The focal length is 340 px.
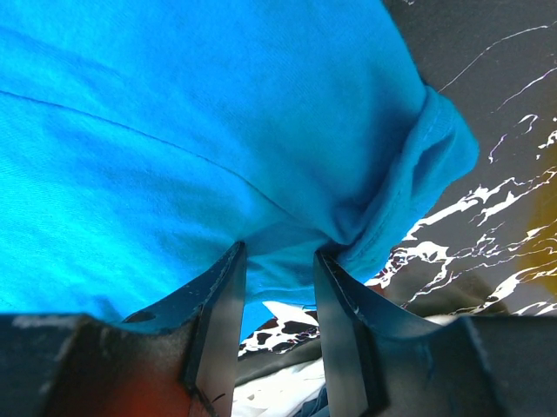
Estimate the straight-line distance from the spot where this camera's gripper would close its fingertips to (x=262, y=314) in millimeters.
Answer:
64

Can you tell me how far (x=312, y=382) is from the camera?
258 mm

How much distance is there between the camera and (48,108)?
97mm

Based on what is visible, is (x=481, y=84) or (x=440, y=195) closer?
(x=481, y=84)

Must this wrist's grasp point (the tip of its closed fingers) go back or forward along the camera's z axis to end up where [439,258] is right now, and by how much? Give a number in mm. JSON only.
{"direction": "forward", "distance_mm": 34}

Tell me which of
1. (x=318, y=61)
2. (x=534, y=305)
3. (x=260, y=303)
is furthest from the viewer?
(x=534, y=305)

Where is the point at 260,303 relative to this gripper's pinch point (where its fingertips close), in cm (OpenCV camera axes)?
(-1.0, 3.0, 3.6)

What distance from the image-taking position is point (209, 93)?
0.098 m

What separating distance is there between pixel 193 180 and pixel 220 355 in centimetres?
5.8

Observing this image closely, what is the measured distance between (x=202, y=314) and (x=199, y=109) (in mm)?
59

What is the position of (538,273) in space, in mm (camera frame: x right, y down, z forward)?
(158, 38, 207)

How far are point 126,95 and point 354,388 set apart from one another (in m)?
0.095

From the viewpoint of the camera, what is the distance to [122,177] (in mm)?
113

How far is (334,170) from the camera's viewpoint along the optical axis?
122 mm

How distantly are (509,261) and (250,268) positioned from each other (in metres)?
0.151

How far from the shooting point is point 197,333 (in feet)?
0.224

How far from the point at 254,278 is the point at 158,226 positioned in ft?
0.167

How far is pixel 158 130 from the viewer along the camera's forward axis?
105 mm

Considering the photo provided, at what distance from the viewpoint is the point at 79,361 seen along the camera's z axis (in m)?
0.034

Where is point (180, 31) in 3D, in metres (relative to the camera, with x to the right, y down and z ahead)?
(-0.026, -0.046, 0.087)

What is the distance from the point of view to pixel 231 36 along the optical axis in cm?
8.8

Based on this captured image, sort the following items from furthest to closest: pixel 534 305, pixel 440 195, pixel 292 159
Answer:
1. pixel 534 305
2. pixel 440 195
3. pixel 292 159

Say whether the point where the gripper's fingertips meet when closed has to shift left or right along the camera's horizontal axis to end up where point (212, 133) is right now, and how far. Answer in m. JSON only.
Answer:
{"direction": "left", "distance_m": 0.020}

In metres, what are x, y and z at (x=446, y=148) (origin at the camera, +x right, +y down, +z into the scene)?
(0.058, -0.022, 0.119)

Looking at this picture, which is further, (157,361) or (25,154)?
(25,154)

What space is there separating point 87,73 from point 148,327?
72mm

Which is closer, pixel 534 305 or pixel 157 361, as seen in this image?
pixel 157 361
